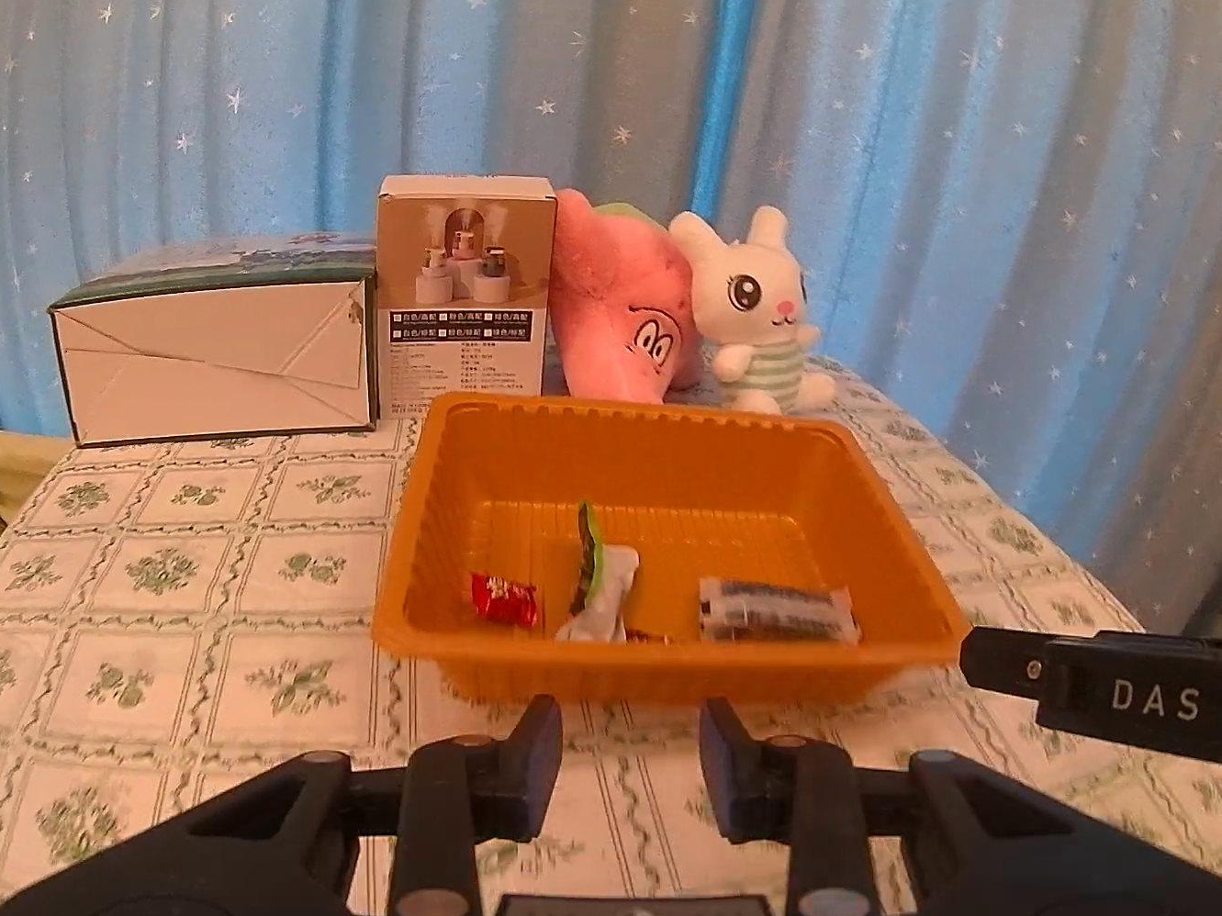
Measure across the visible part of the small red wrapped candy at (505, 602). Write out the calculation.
Actual size ≈ 3.8 cm
Edges: (470, 594), (540, 610)
Size in pixels = sqrt((540 - 470)^2 + (610 - 594)^2) = 72 px
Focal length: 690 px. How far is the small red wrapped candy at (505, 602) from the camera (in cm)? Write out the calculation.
Depth = focal length * actual size / size in pixels = 690 * 3.8 / 72 = 36.4 cm
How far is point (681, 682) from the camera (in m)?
0.302
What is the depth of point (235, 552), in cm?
37.0
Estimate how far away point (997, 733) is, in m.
0.335
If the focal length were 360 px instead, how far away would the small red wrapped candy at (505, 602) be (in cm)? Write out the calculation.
Depth = focal length * actual size / size in pixels = 360 * 3.8 / 72 = 19.0 cm
